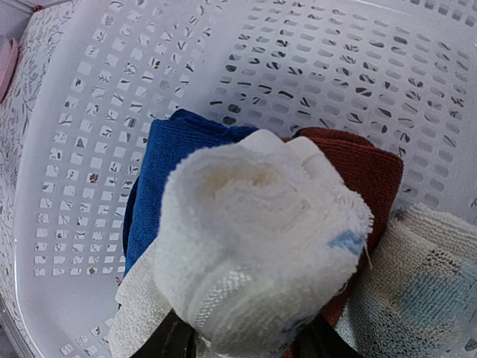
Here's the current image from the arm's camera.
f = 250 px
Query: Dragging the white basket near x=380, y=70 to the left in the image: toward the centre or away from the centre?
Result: toward the centre
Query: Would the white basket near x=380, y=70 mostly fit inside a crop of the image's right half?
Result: yes
